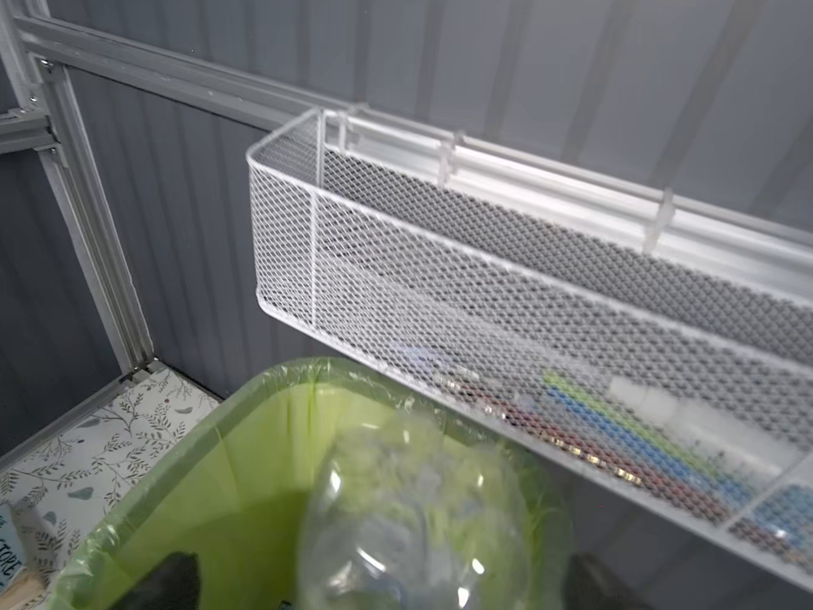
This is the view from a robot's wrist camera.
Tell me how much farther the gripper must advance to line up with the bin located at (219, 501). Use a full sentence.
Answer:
Along the gripper's pointing direction, the bin located at (219, 501) lies ahead of the fingertips by 170 mm.
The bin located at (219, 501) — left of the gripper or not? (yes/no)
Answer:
yes
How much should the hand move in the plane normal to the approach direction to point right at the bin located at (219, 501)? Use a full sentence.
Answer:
Aligning the claw with the bin located at (219, 501) in the gripper frame takes 123 mm left and 157 mm down.
